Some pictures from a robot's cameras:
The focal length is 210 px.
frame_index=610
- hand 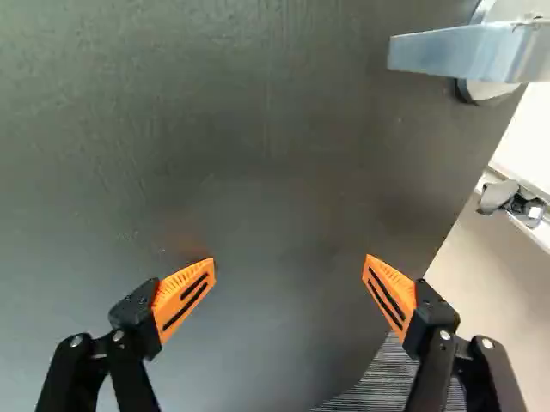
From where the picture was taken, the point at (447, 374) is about 3 inches away.
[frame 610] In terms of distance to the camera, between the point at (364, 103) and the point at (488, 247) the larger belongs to the point at (488, 247).
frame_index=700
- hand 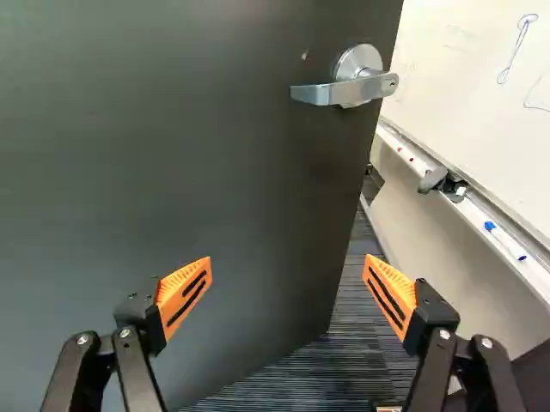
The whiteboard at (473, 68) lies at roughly 24 inches from the camera.
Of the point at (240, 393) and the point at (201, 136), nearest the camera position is the point at (201, 136).
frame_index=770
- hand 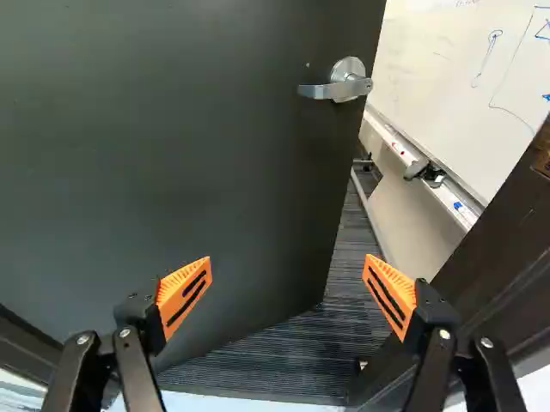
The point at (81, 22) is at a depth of 10 inches.
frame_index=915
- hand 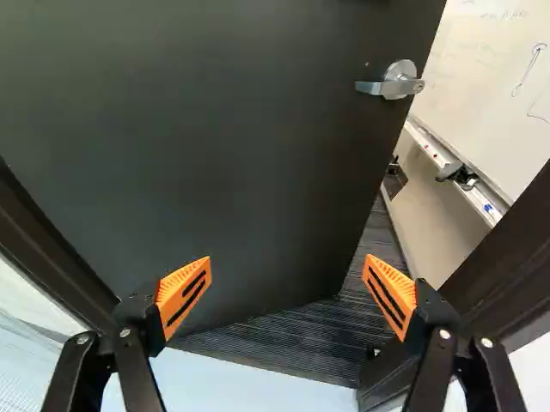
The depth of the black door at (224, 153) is 19 inches.
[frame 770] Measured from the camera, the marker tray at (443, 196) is 28 inches away.
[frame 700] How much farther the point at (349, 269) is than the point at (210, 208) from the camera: 36 inches.
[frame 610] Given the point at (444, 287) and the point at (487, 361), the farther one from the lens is the point at (444, 287).
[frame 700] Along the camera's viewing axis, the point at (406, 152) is 36 inches out.
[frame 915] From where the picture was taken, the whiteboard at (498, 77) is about 28 inches away.
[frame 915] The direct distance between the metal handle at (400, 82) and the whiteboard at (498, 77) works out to 25 inches.
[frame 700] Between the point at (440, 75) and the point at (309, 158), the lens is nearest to the point at (309, 158).
